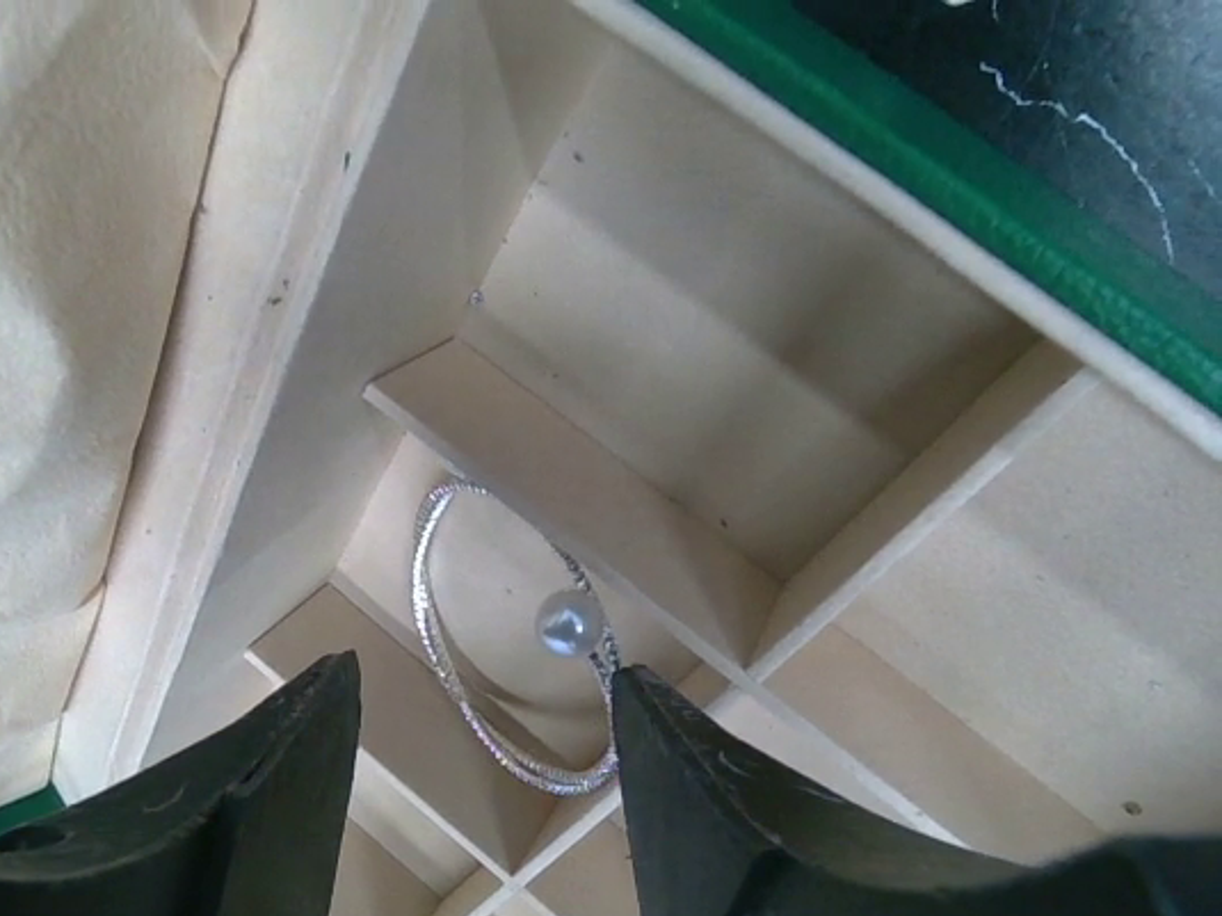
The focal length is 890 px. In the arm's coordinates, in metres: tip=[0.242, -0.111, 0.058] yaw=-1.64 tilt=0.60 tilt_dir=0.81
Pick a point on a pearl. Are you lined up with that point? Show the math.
Pearl: pixel (569, 617)
Spot straight below the gripper: (582, 563)
Offset right in the picture ≈ -0.001 m
Offset up in the picture ≈ -0.012 m
Picture right, in the arm's axes = (cos(yaw), sin(yaw)) = (cos(-1.64), sin(-1.64)) = (-0.069, -0.998)
Picture up, in the arm's axes = (-sin(yaw), cos(yaw)) = (0.998, -0.069)
Move = offset right × picture right + offset up × picture up = -0.001 × (-0.069, -0.998) + (-0.012) × (0.998, -0.069) = (-0.012, 0.002) m
New position = tip + move = (0.242, -0.111) + (-0.012, 0.002) = (0.230, -0.109) m
Length of the move = √((-0.012)² + 0.002²) = 0.012 m
Lined up (within 0.02 m)? 0.012 < 0.02, so yes
